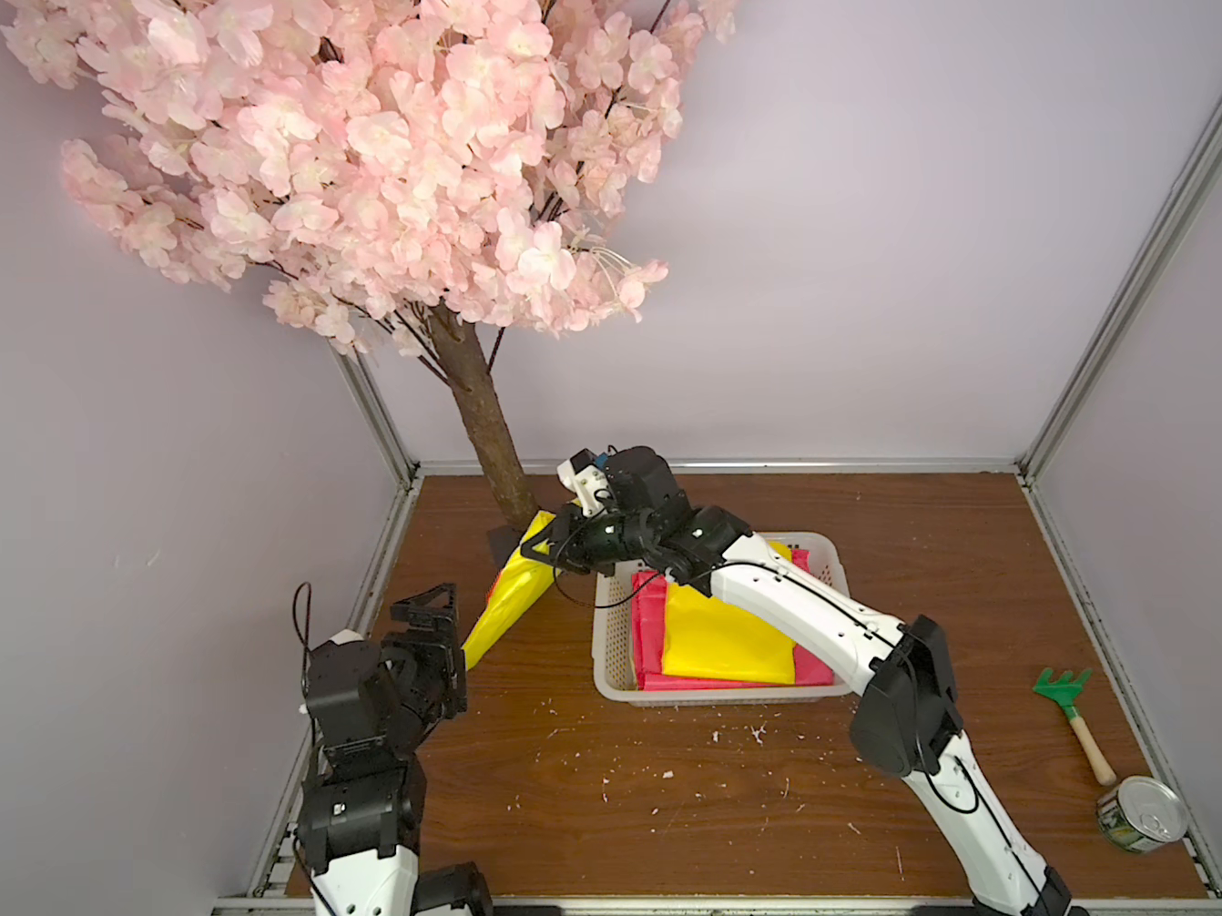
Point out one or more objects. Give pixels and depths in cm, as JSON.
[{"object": "pink cherry blossom tree", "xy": [468, 183], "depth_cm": 51.3}]
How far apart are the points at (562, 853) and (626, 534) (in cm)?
42.0
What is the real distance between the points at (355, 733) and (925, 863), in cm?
67.7
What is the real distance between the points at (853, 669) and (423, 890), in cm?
48.8
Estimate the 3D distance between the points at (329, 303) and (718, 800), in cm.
75.5
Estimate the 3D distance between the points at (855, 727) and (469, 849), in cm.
52.1
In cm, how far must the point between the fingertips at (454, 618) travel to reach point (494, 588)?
6.7
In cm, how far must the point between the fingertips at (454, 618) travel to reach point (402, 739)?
18.3
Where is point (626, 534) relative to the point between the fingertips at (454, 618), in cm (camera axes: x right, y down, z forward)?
19.6, -9.5, -2.1
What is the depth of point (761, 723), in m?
0.918
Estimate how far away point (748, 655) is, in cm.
85.8
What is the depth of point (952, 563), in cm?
110.2
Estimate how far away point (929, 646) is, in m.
0.570
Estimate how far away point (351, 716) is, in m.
0.522
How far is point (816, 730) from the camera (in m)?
0.911
